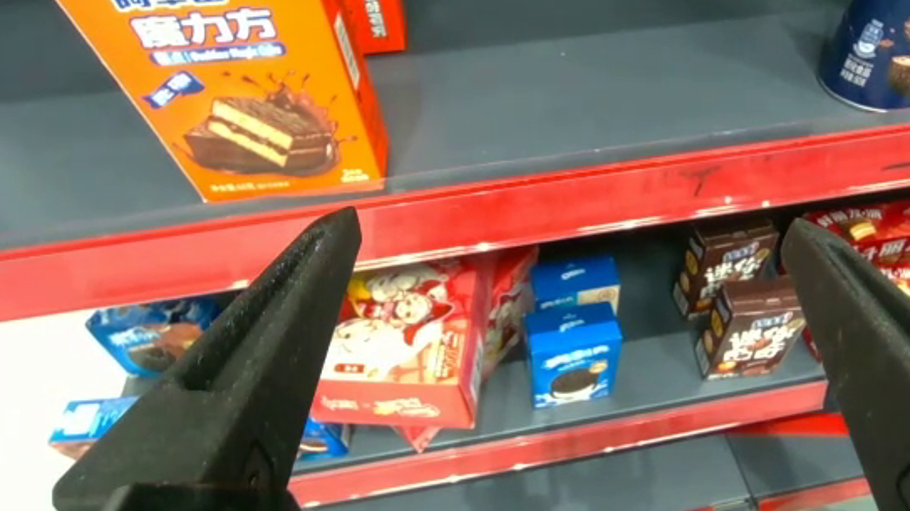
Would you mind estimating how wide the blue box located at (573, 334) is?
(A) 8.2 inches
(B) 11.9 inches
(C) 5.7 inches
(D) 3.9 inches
D

